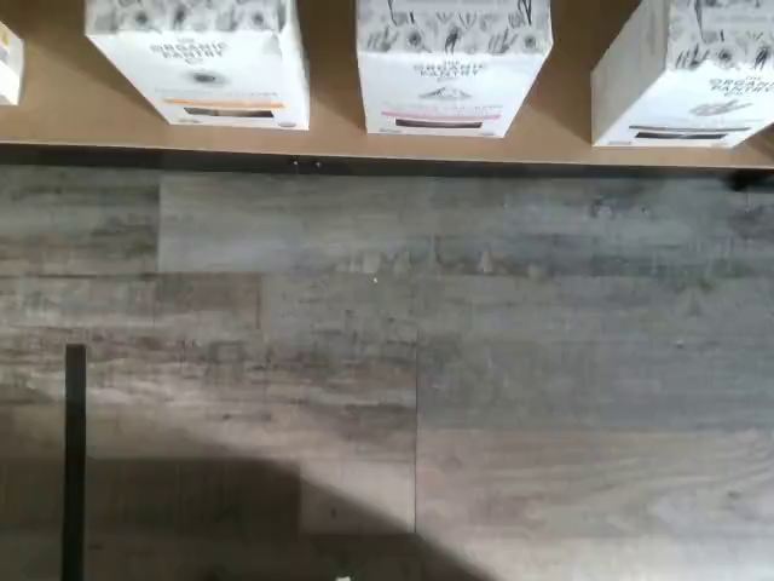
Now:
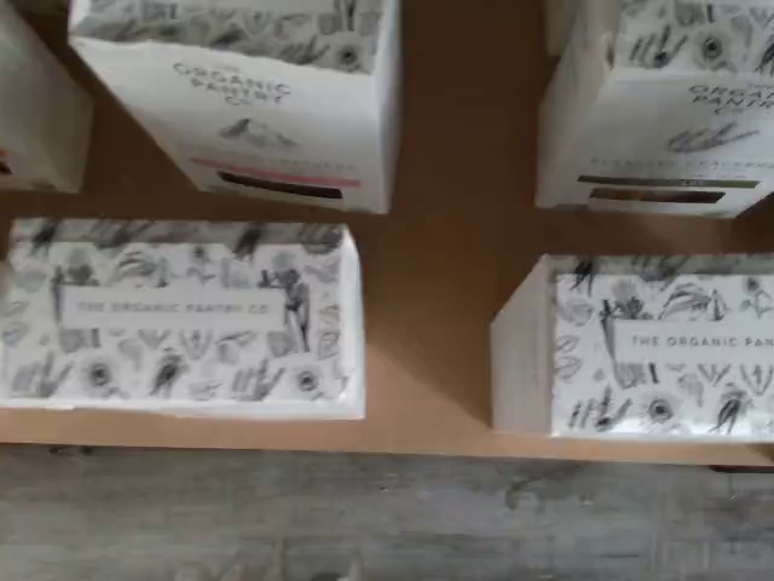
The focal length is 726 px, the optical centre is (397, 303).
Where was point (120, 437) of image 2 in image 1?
[340, 151]
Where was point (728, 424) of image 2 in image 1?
[763, 64]
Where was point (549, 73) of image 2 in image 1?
out of view
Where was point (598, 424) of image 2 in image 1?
[692, 65]
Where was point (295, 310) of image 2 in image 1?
[525, 1]
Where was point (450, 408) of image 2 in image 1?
[563, 131]
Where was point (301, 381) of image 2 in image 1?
[528, 43]
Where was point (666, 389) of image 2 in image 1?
[731, 45]
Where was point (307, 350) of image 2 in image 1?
[532, 24]
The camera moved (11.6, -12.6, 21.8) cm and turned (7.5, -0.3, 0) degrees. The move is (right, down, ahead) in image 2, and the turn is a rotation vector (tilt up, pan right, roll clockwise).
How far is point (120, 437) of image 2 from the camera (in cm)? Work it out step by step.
Same point in image 1: (340, 151)
Lens distortion: small
With the camera's turn undone = (340, 151) rotated by (-7.5, 0.3, 0) degrees = (345, 248)
Disparity in x = 345 - 120 = 225 px
Pixels from centre = 345 - 397 = -52 px
Depth = (focal length * move right - pixels from centre * move ahead) / disparity = (726 * 11.6 - (-52) * 21.8) / 225 = (8421.6 - (-1133.6)) / 225 = 9555.2 / 225 = 42.5 cm
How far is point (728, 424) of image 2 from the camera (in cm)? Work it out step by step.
Same point in image 1: (763, 64)
Lens distortion: small
With the camera's turn undone = (763, 64) rotated by (-7.5, 0.3, 0) degrees = (755, 165)
Disparity in y = 165 - 424 = -259 px
Pixels from centre = 165 - 303 = -138 px
Depth = (focal length * move down - pixels from centre * move ahead) / disparity = (726 * (-12.6) - (-138) * 21.8) / (-259) = (-9147.6 - (-3008.4)) / (-259) = -6139.2 / (-259) = 23.7 cm
